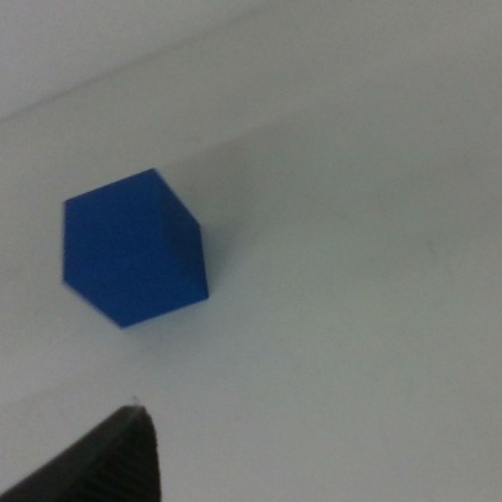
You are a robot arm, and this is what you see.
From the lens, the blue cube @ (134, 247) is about 32.9 cm away.
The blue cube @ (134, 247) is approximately 7.8 cm in width.
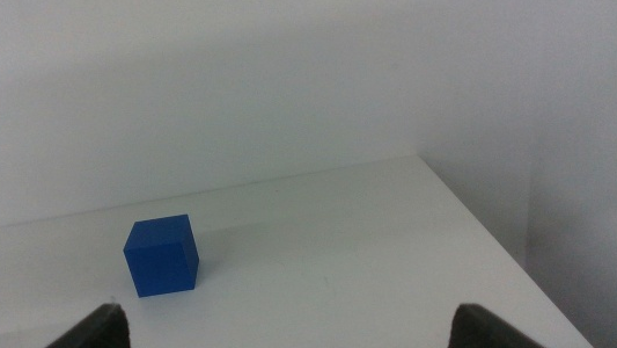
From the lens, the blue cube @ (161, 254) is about 44.5 cm away.
